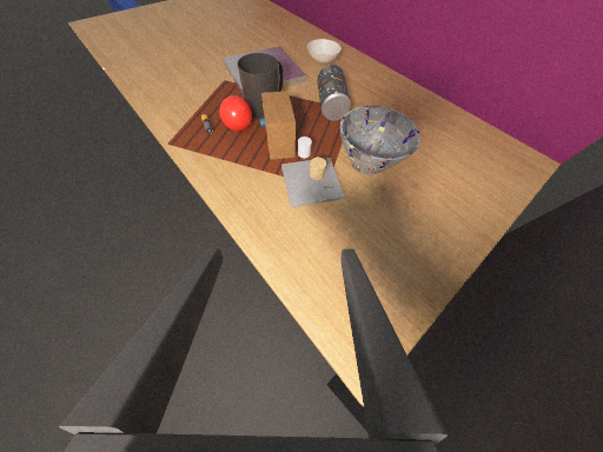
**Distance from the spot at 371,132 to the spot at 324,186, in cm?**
16.3 centimeters

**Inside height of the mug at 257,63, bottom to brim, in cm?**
9.7 centimeters

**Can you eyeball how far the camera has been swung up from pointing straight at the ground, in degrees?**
28 deg

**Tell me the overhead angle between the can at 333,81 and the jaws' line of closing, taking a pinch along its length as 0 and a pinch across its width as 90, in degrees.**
87 deg

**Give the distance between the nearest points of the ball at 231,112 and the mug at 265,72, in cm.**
1.0 centimeters

